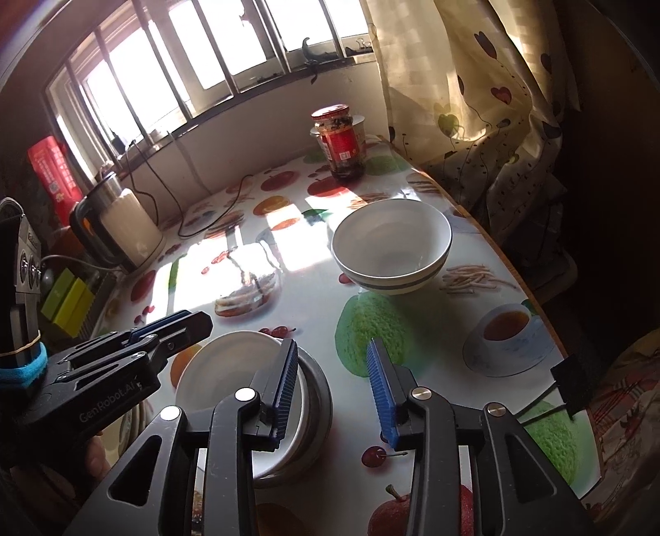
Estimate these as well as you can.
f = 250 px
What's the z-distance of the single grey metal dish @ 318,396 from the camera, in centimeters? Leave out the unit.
16.6

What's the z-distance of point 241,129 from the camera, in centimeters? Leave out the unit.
54.0

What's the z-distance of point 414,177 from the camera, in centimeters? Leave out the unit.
38.2

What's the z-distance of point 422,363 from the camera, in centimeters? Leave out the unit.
19.7

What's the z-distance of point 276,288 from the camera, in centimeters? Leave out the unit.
30.9

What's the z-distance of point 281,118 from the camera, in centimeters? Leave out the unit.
54.0

